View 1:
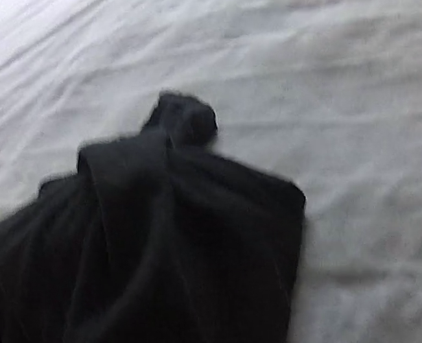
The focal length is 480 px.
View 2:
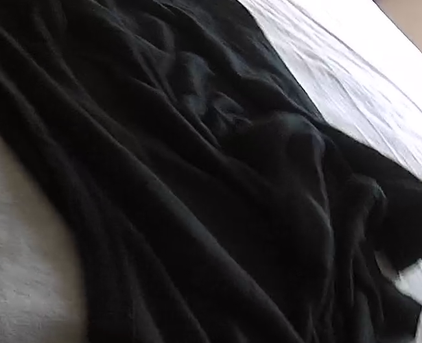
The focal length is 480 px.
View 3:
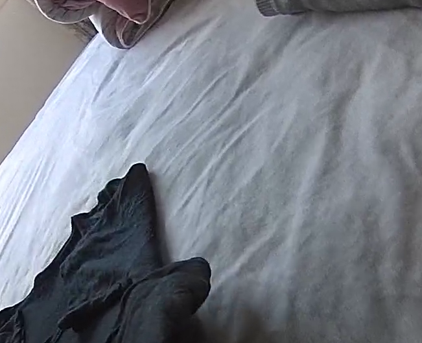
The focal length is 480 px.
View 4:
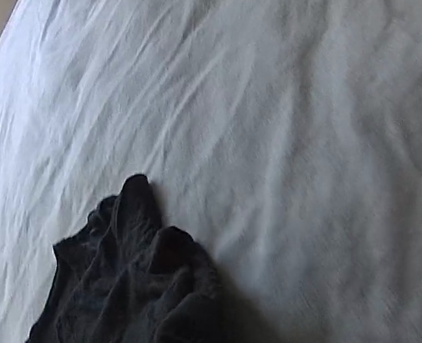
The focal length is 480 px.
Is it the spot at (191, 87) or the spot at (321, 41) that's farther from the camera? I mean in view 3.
I think the spot at (191, 87).
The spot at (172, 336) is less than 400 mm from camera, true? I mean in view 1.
Yes
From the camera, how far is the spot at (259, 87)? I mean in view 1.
About 355 mm.
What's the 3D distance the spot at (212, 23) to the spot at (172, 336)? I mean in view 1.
~364 mm
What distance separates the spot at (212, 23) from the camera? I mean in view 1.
I'd say 458 mm.
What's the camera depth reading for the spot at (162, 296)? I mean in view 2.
Somewhere near 164 mm.
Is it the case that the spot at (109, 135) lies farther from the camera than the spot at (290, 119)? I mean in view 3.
Yes
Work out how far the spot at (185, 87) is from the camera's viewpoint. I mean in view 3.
Approximately 530 mm.
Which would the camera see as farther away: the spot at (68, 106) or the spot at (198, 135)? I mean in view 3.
That's the spot at (68, 106).
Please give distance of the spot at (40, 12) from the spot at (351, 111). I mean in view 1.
Estimated: 608 mm.
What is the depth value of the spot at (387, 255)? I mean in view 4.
Roughly 164 mm.
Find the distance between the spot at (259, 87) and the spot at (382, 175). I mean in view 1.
Approximately 130 mm.
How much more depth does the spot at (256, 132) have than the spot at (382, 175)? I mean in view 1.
by 63 mm
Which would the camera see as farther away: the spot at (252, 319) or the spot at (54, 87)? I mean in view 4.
The spot at (54, 87) is further away.
